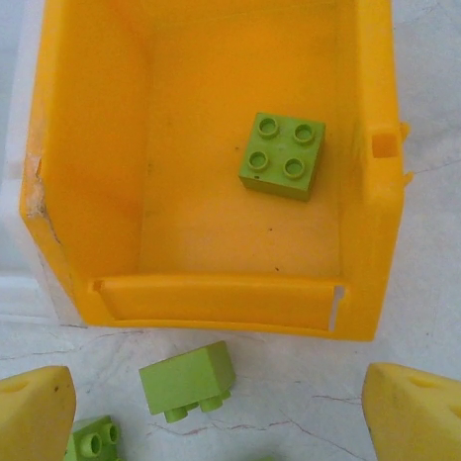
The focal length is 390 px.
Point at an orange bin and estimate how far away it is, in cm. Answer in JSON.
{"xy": [146, 225], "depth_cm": 20.2}
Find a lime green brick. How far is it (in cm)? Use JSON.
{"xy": [91, 449], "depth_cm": 16.5}
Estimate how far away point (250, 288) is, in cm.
14.2
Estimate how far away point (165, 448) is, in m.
0.18
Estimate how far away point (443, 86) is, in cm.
17.9
